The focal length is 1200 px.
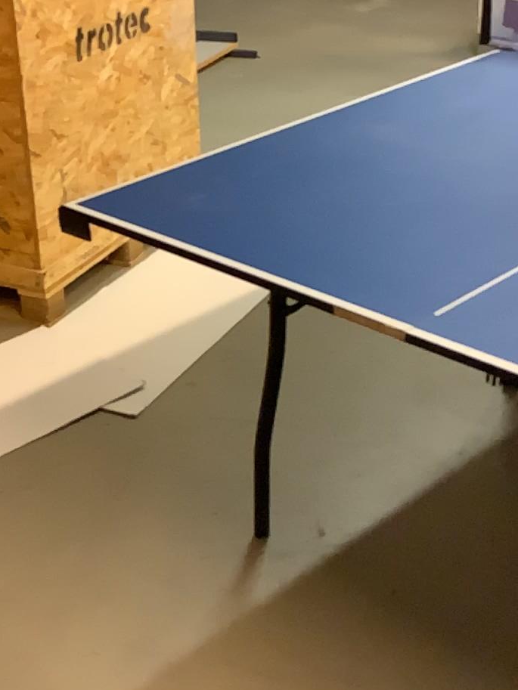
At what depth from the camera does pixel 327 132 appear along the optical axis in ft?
7.72

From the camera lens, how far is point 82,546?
2.45 meters

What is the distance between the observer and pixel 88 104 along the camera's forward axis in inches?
132

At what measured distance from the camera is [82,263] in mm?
3482

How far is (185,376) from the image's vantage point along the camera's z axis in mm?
3054

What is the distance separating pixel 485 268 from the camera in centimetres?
176

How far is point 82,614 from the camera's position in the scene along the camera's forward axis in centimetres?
226

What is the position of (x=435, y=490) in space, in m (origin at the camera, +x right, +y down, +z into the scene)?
(0.37, 0.30, 2.60)

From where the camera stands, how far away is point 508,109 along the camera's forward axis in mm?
2466

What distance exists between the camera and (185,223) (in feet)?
6.54

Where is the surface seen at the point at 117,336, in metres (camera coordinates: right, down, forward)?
(-0.38, -0.02, 3.21)

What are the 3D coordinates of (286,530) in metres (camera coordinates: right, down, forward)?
(0.06, 0.37, 2.47)

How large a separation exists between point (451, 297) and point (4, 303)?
6.64 ft
